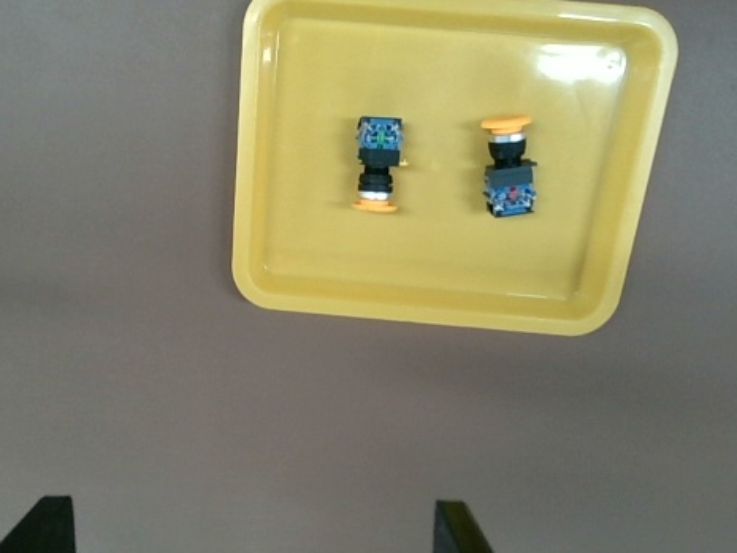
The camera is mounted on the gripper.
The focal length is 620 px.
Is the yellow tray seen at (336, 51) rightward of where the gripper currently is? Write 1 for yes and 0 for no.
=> 1
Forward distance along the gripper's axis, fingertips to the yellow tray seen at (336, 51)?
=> 14.3 in
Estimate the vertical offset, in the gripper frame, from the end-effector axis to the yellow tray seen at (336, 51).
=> up: 8.5 in
